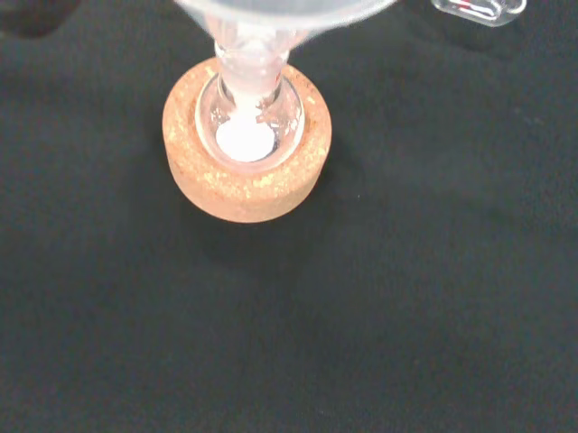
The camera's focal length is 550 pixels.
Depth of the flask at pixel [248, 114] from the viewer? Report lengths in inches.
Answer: 9.2 inches
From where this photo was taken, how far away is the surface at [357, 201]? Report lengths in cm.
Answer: 28.5 centimeters
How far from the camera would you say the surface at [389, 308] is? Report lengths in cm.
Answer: 26.7 centimeters
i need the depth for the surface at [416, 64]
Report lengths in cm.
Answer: 32.1 centimeters
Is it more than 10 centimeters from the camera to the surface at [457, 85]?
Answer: yes
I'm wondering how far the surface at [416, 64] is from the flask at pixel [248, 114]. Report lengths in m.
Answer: 0.134 meters
